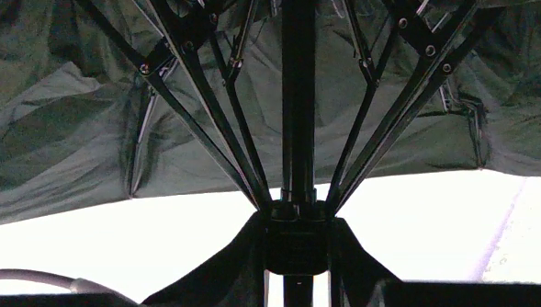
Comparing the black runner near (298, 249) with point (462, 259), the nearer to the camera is the black runner near (298, 249).
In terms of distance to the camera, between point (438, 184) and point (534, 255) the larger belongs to point (438, 184).
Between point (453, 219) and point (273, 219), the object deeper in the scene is point (453, 219).
